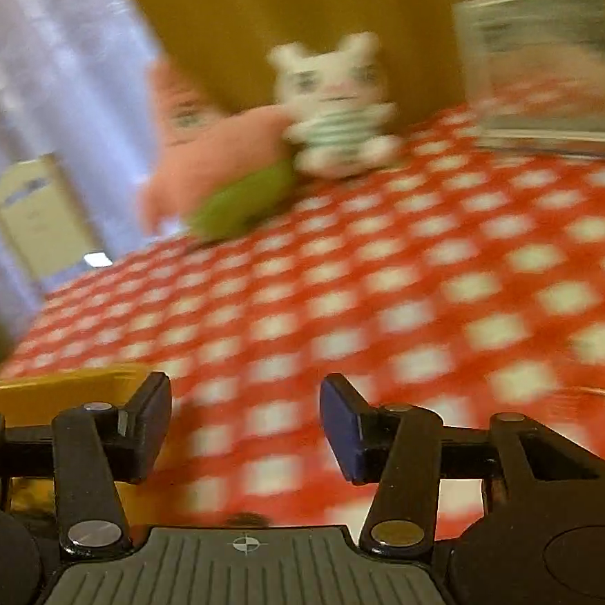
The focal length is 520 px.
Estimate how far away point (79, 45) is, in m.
1.453
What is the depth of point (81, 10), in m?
1.408
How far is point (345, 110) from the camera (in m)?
0.578
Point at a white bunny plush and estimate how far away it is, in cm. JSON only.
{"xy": [333, 93], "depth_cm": 57.7}
